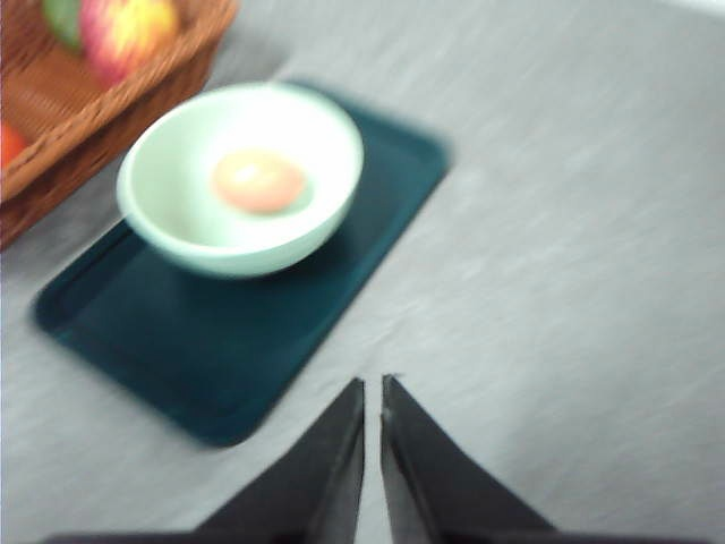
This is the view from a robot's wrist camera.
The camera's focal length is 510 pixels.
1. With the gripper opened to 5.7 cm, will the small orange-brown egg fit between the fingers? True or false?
true
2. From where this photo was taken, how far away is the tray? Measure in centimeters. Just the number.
29.5
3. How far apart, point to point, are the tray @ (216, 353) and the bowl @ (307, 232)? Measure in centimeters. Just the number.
8.9
